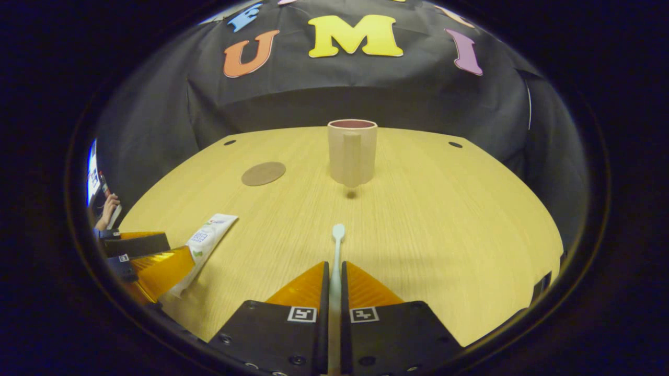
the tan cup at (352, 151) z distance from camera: 0.19 m.
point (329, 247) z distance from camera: 0.17 m.
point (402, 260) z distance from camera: 0.15 m.
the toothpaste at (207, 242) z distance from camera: 0.16 m.
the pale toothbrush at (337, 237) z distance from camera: 0.18 m.
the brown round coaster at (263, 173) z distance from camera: 0.31 m.
